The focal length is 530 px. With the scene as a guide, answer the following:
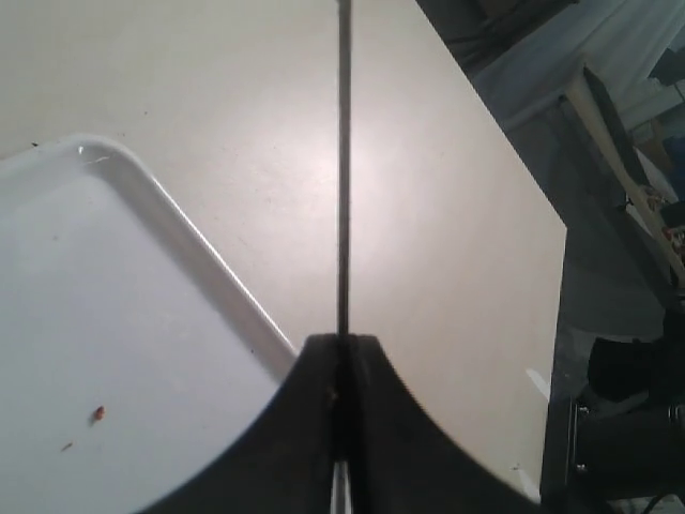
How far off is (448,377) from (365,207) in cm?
15.6

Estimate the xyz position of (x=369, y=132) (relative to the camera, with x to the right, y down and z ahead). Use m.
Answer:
(0.028, -0.098, 0.510)

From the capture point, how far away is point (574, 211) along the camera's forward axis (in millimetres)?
2000

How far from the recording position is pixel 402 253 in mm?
461

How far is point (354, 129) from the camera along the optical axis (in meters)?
0.490

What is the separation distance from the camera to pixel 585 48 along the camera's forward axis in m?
1.880

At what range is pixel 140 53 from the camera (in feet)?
1.103

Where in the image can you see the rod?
[345, 160]

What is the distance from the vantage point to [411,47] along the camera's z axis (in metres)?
0.684

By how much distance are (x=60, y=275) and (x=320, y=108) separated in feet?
0.912

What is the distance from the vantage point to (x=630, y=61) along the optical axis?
1.939 metres

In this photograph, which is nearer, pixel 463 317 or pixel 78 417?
pixel 78 417

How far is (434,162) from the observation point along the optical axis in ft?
1.922

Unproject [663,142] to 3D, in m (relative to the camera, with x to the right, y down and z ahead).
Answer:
(1.195, -0.334, 1.972)

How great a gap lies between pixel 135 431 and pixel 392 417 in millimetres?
192

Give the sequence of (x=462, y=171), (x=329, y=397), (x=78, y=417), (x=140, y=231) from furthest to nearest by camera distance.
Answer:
(x=462, y=171), (x=140, y=231), (x=78, y=417), (x=329, y=397)

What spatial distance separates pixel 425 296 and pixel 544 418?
7.40 inches

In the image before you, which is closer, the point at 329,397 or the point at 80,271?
the point at 329,397
